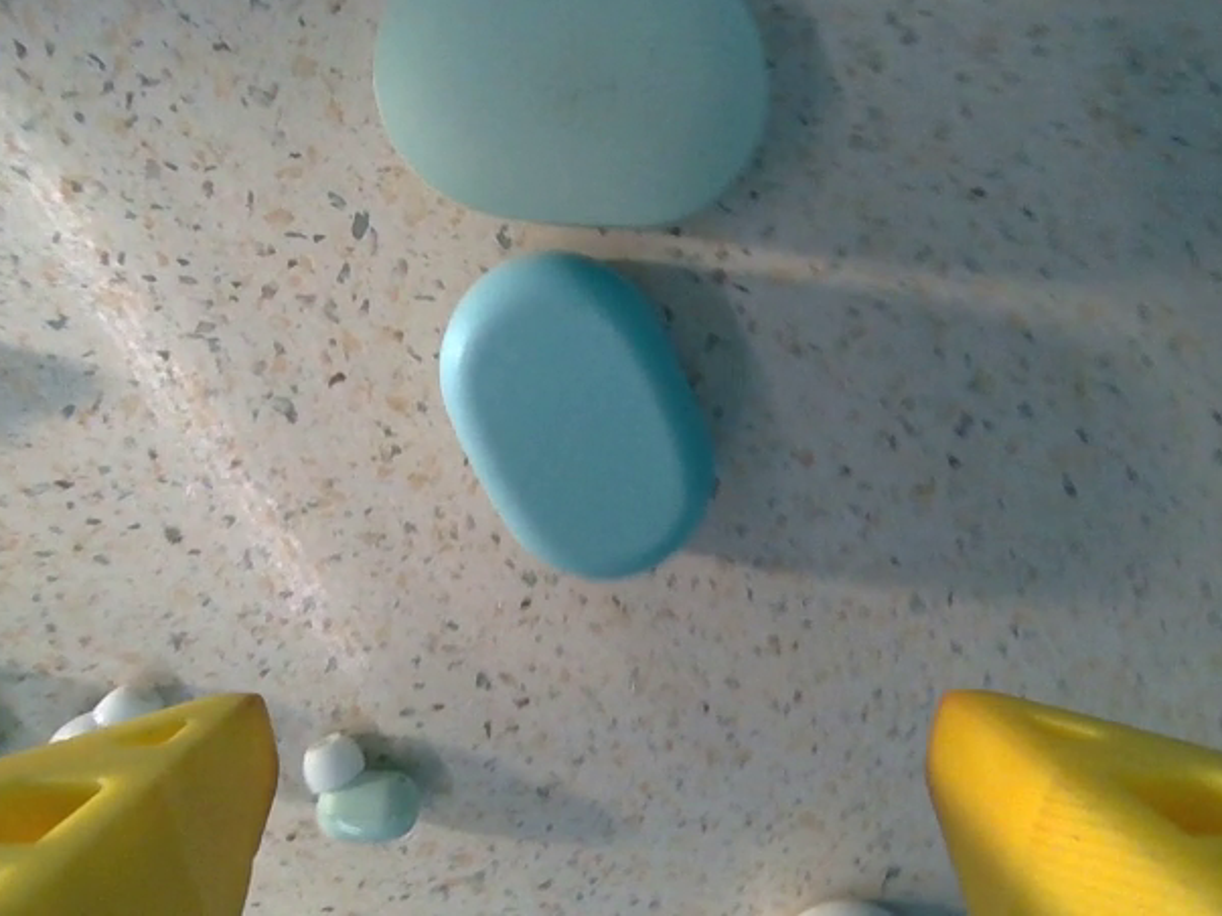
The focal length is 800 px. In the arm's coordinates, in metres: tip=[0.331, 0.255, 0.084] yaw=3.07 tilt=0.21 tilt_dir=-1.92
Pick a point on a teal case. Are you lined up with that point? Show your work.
Teal case: at (574, 410)
Where the gripper would land: (582, 572)
Offset right in the image ≈ -0.001 m
Offset up in the image ≈ 0.028 m
Image right, in the arm's axes = (cos(yaw), sin(yaw)) = (cos(3.07), sin(3.07)) = (-0.997, 0.072)
Image up, in the arm's axes = (-sin(yaw), cos(yaw)) = (-0.072, -0.997)
Move = offset right * image right + offset up * image up = -0.001 * (-0.997, 0.072) + 0.028 * (-0.072, -0.997) = (-0.001, -0.028) m
Target = tip + move = (0.331, 0.255) + (-0.001, -0.028) = (0.330, 0.227) m
Length of the move = sqrt((-0.001)^2 + (-0.028)^2) = 0.028 m
Lined up (within 0.02 m)? 0.028 >= 0.02, so no
